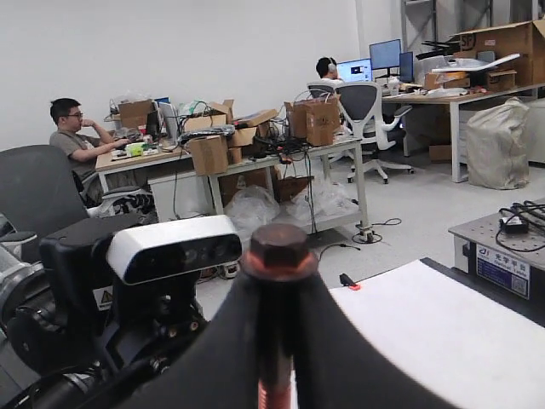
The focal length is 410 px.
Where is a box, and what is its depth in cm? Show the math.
Position in the image: (209, 151)
Edge pixels: (206, 137), (211, 174)
Size in pixels = √((211 - 206)² + (174 - 137)²) = 37 px
True size ≈ 19.9 cm
Depth = focal length × true size / size in pixels = 410 × 19.9 / 37 = 220.5 cm
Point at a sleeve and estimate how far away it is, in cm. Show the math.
Position in the image: (71, 144)
Edge pixels: (52, 135), (75, 151)
Size in pixels = √((75 - 52)² + (151 - 135)²) = 28 px
True size ≈ 21.8 cm
Depth = focal length × true size / size in pixels = 410 × 21.8 / 28 = 319.2 cm
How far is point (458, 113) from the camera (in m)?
3.58
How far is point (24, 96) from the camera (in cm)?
356.2
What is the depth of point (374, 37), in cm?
482.2
